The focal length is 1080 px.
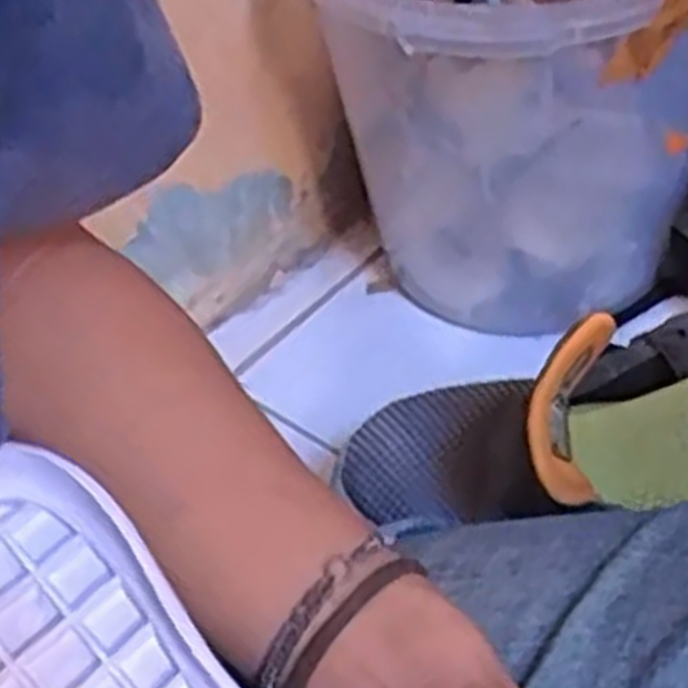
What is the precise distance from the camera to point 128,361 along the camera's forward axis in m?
0.383

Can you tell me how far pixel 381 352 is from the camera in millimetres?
717

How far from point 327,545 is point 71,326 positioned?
0.403ft

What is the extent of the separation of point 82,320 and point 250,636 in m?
0.131

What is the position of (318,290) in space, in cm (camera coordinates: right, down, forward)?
(-1.6, -3.5, 75.0)

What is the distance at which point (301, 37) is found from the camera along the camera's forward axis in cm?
68.1

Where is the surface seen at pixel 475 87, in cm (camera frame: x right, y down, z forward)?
(7.2, -13.7, 58.3)

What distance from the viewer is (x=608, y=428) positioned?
553 millimetres

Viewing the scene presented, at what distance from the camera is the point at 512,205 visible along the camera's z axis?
622mm

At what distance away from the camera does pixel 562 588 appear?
1.095ft

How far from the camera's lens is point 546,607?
1.088ft

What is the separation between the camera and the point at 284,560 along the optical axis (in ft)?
1.080

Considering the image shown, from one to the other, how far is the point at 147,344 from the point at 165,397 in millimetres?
25

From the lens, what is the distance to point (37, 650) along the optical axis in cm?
31.1

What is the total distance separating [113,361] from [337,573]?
0.112m

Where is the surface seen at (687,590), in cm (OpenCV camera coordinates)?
(10.5, 7.6, 31.8)
